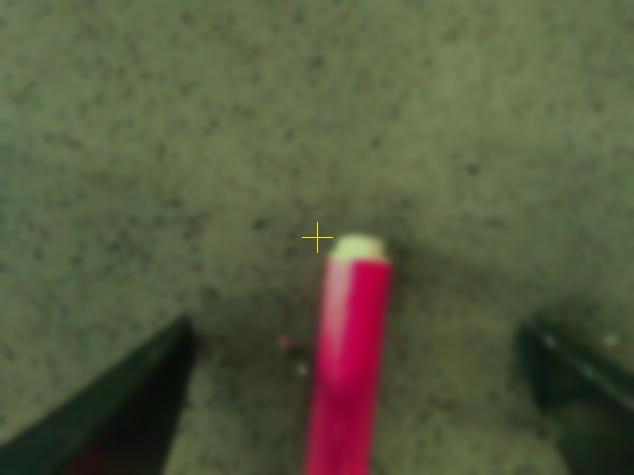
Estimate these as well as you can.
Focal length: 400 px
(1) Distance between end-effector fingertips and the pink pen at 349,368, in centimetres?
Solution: 1.3 cm.
